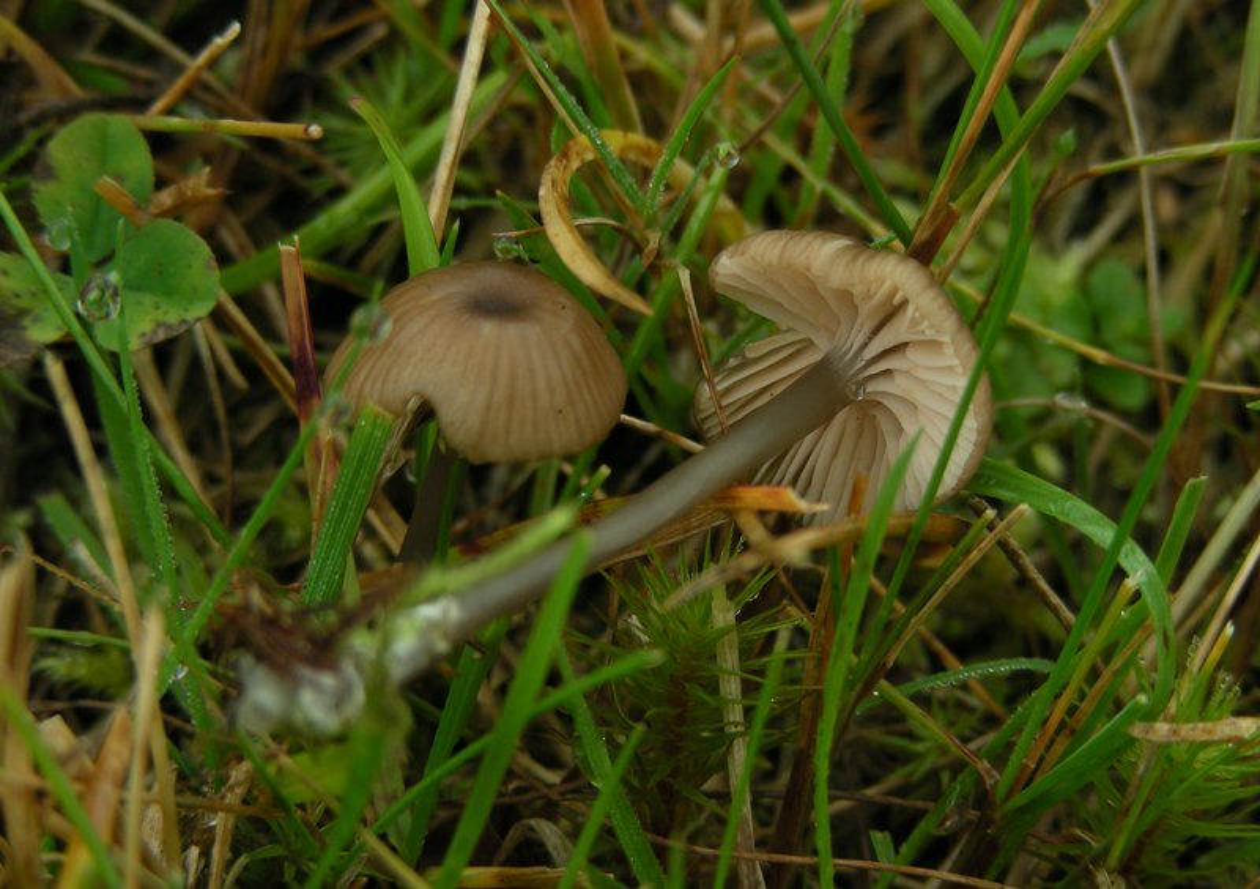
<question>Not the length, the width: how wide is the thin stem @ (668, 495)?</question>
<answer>0.3 cm</answer>
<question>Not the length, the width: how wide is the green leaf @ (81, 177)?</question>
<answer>0.9 cm</answer>
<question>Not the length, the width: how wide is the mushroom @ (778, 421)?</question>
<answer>1.9 cm</answer>
